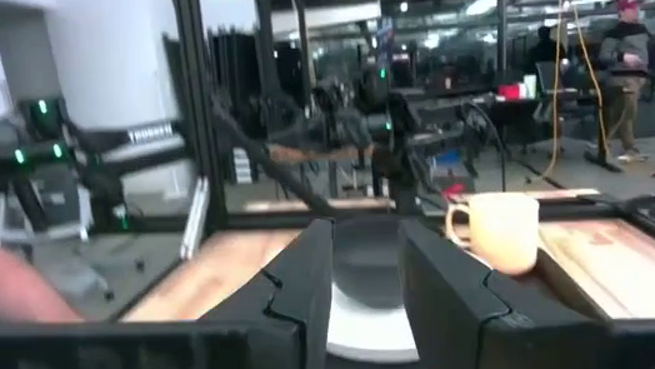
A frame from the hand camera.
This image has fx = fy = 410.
> what depth is the point at (631, 15) at
Give it in meters. Just the number.
3.7
> what depth is the point at (569, 41) at
Give it in meters. Just the number.
3.9
> what depth is the point at (131, 78) at
Give it in meters. Just the number.
3.7
> what depth is the point at (528, 154) at
Give it in meters. Just the number.
3.9
> what depth is the point at (196, 294) at
Give it in meters. Just the number.
0.6
